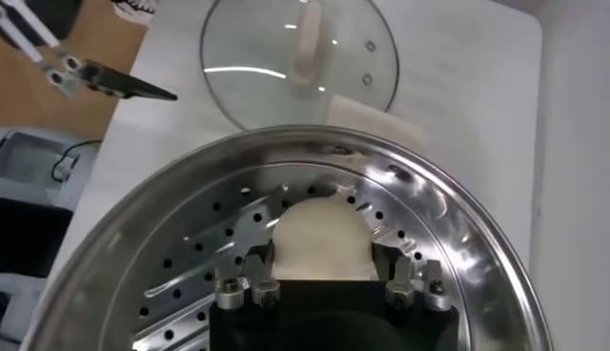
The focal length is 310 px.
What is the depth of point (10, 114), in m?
1.007
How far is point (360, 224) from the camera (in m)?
0.235
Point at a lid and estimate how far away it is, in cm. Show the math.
Location: (270, 82)
Edge pixels: (202, 64), (397, 64)
Span in the image = 397 - 202 = 195 px
True span ≈ 28.1 cm
Distance from the camera = focal length · true span / span in the image = 310 · 28.1 / 195 = 44.7 cm
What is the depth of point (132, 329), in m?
0.220
